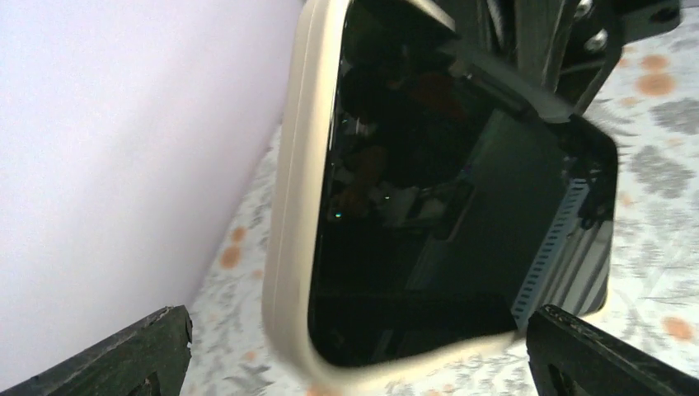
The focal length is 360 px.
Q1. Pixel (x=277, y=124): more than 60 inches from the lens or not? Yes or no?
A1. No

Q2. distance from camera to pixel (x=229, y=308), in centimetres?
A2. 53.3 centimetres, roughly.

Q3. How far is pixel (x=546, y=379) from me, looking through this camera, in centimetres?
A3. Maybe 8.5 centimetres.

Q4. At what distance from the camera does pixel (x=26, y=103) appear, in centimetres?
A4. It's roughly 35.6 centimetres from the lens.

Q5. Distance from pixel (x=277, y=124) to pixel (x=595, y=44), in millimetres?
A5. Around 631 millimetres.

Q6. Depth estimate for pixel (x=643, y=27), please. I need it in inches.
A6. About 5.5 inches from the camera.

